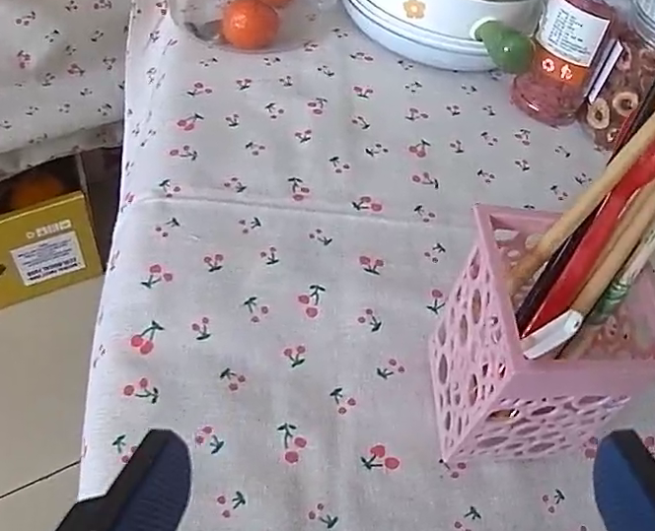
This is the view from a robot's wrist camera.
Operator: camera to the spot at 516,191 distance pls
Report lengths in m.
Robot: It's about 0.387 metres away.
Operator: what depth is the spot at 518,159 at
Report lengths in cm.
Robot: The spot at 518,159 sits about 40.7 centimetres away.
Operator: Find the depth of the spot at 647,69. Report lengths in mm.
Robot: The depth is 370 millimetres.
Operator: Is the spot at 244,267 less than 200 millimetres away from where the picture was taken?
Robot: No
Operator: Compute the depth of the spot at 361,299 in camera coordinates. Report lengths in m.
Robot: I'd say 0.319 metres.
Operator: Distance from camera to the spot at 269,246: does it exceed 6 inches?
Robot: Yes
